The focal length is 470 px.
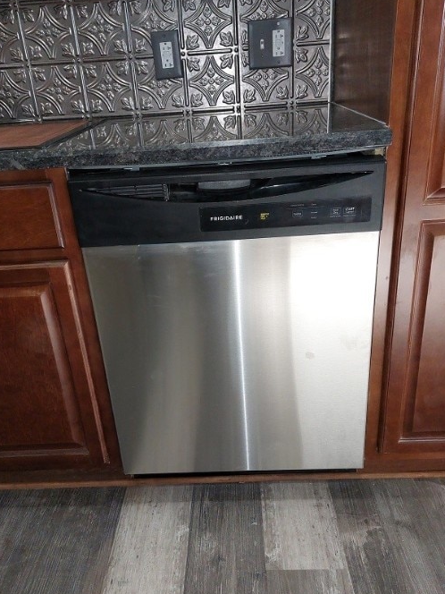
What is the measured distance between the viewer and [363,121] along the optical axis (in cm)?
105

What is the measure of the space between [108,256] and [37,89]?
2.60 ft

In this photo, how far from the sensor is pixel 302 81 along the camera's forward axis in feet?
4.77

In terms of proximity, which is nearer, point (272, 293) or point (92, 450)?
point (272, 293)

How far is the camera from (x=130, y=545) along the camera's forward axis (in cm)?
118

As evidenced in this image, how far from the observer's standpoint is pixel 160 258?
104cm

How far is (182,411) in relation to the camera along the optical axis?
1216 millimetres

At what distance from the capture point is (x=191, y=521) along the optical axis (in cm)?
124

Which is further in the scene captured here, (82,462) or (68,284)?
(82,462)

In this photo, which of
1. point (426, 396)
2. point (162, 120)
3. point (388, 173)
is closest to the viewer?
point (388, 173)

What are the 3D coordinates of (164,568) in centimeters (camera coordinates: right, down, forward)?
(-14, 64, 112)

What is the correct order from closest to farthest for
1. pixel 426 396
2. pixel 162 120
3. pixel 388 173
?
1. pixel 388 173
2. pixel 426 396
3. pixel 162 120

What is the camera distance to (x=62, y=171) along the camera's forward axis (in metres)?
0.99

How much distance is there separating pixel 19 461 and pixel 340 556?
2.88 feet

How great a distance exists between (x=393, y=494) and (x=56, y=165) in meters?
1.18

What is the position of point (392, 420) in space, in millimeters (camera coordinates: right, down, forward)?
(438, 318, 1220)

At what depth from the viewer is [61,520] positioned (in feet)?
4.15

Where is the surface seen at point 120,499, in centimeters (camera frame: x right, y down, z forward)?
(-29, 56, 132)

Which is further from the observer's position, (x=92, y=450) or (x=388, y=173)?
(x=92, y=450)

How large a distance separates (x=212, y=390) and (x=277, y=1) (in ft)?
3.73

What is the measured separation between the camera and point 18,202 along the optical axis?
1.01 metres

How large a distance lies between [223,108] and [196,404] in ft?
3.02

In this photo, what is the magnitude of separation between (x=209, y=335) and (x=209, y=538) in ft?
1.70
